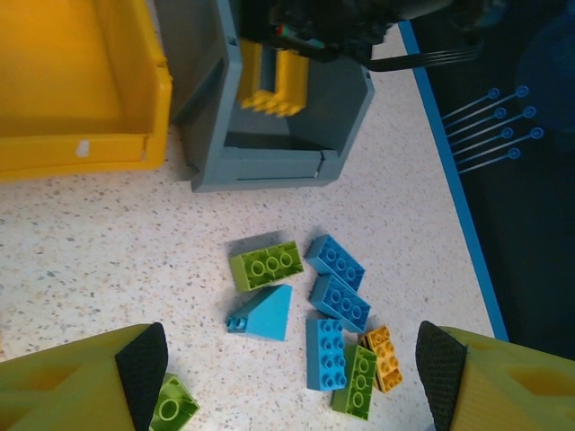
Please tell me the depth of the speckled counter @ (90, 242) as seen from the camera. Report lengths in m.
Around 0.253 m.
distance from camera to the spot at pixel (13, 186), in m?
I'd estimate 0.234 m.
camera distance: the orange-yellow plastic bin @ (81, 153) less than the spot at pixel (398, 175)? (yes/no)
Yes
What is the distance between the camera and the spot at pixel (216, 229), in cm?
It's roughly 31.6 cm from the lens.
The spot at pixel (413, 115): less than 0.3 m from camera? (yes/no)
No
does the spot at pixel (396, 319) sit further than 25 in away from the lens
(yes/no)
No
